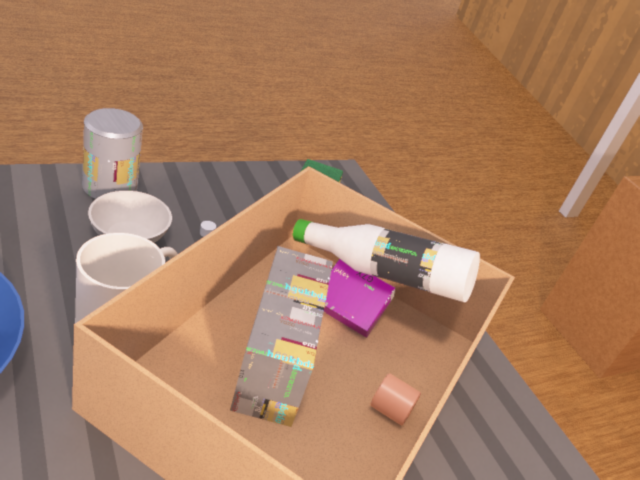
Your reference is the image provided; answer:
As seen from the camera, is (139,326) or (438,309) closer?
(139,326)

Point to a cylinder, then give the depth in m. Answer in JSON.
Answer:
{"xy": [395, 399], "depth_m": 0.686}

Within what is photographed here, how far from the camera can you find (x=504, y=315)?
2439mm

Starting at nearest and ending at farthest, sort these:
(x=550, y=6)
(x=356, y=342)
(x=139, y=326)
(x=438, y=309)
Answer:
1. (x=139, y=326)
2. (x=356, y=342)
3. (x=438, y=309)
4. (x=550, y=6)

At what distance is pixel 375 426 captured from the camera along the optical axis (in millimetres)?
696

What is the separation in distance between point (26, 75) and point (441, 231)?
2.02 metres

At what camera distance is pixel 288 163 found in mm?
1084

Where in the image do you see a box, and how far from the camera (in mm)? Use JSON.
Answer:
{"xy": [356, 298], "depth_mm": 792}

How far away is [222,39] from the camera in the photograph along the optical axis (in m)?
3.83

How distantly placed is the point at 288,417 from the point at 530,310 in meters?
2.04

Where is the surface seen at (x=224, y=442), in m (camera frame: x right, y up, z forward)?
(-0.077, -0.163, 0.517)

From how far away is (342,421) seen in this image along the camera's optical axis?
0.69 meters

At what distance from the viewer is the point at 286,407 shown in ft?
2.13

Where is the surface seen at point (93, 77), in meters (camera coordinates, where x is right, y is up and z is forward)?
(-1.090, 0.782, 3.086)

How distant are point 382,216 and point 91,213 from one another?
1.209 ft

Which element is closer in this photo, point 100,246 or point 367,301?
point 100,246

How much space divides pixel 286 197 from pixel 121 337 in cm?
29.2

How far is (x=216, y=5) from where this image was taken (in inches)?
167.40

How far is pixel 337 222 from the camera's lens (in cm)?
86.8
